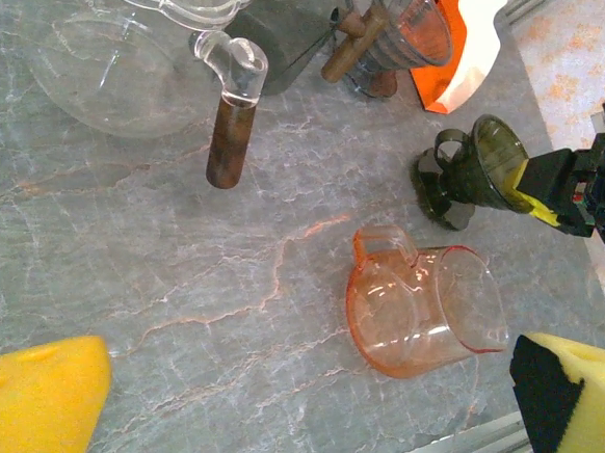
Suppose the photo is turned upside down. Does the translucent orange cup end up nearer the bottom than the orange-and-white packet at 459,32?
No.
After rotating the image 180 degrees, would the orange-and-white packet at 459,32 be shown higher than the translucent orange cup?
No.
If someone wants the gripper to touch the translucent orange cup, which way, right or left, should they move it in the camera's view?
Right.
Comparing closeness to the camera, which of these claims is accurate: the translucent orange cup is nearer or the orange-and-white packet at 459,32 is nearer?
The translucent orange cup is nearer.
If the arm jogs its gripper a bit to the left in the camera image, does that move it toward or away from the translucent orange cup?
Away from.
